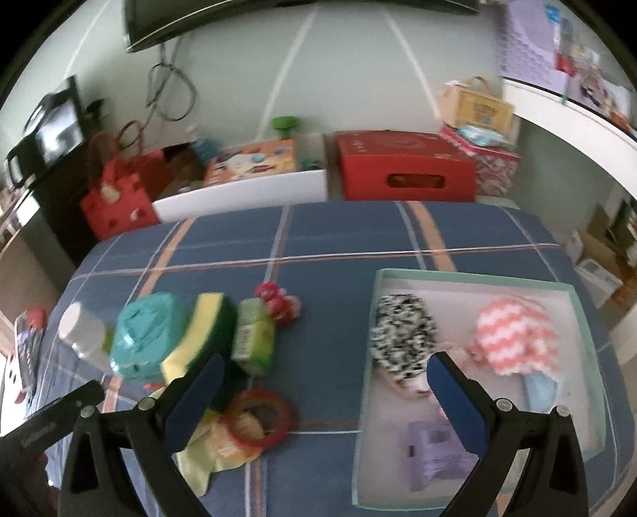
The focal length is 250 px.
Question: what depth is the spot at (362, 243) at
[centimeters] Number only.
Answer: 34.1

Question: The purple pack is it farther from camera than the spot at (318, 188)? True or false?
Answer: False.

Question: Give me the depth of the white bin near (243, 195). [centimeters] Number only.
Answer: 45.7

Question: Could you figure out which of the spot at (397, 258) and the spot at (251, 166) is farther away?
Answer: spot at (251, 166)

